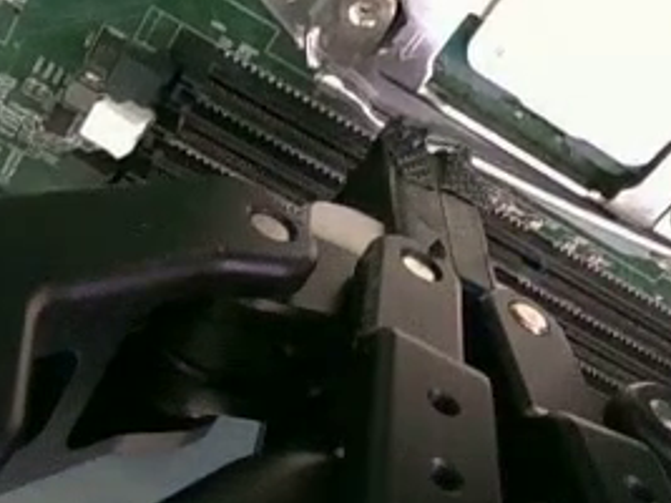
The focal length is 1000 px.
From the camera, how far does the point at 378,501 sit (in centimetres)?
7.6

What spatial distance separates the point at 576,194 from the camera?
175 mm

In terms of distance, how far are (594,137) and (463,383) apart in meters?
0.08

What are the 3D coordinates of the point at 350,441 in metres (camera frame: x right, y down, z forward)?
(0.001, 0.017, 0.088)

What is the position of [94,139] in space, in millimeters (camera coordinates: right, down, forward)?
(-37, -17, 155)

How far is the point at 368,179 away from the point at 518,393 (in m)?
0.05

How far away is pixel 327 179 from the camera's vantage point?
0.17m

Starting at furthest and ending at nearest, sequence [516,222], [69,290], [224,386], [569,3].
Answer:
[516,222]
[569,3]
[224,386]
[69,290]

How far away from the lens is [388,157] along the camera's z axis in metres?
0.15

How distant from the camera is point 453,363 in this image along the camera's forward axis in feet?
0.33

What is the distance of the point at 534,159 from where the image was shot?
17.1 centimetres

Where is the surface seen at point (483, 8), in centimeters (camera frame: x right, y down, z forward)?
(2.3, -3.7, 15.2)

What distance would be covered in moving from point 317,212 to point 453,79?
0.151 ft

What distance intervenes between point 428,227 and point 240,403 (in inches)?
1.55

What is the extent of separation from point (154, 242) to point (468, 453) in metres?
0.04

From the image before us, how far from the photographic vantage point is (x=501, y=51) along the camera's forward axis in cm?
15.5

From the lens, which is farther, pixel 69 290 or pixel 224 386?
pixel 224 386

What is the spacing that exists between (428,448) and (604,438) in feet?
0.08

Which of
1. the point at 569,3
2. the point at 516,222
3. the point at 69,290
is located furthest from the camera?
the point at 516,222

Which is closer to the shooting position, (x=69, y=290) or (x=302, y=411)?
(x=69, y=290)

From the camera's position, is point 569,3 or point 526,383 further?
point 569,3

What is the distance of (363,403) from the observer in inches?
3.56

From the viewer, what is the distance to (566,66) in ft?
0.51
